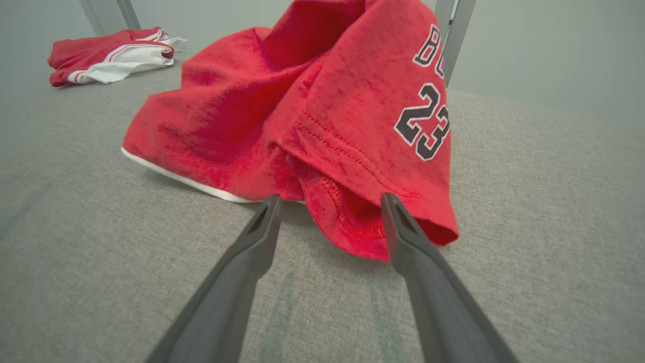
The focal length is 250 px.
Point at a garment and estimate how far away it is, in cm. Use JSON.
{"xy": [303, 117], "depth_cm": 11.4}
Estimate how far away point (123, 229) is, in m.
0.165
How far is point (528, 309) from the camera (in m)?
0.124
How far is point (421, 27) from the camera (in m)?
0.124
